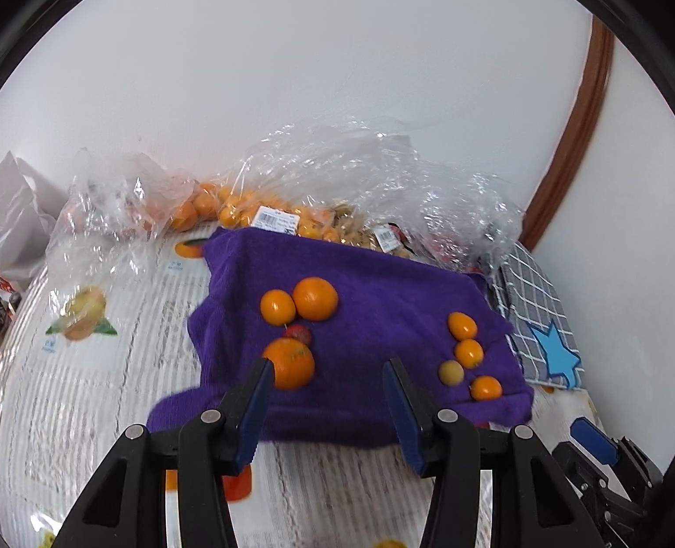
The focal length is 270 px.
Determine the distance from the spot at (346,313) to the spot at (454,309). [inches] about 6.7 in
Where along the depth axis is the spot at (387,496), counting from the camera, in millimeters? about 152 mm
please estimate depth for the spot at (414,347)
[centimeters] about 27.7 cm
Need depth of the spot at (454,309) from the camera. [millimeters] about 352 mm
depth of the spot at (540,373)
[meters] about 0.285 m
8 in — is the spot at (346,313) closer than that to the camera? nope
